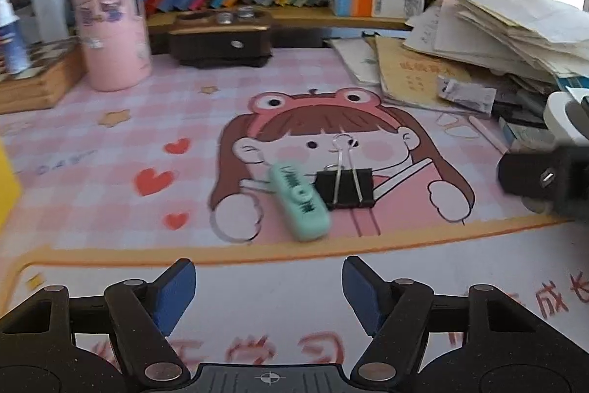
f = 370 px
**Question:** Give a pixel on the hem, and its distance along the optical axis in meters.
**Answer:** Not visible.

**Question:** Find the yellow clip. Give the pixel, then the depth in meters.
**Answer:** Yellow clip not visible.

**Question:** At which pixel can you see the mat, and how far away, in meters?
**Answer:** [84, 143], 0.321 meters

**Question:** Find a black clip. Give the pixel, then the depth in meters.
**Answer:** [344, 188], 0.251 meters

